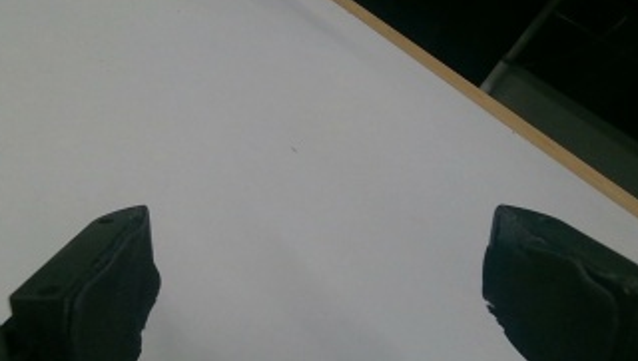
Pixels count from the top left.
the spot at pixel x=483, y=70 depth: 1550 mm
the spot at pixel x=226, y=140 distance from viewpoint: 236 mm
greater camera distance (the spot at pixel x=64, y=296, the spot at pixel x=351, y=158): the spot at pixel x=351, y=158
